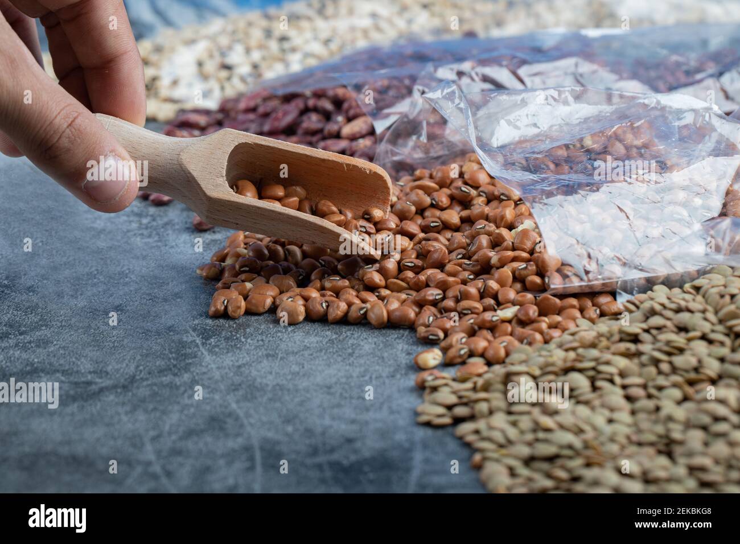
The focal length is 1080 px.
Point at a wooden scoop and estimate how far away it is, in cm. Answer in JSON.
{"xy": [255, 164], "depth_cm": 31.9}
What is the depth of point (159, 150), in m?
0.303
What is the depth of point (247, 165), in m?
0.319
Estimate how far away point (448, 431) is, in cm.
25.7
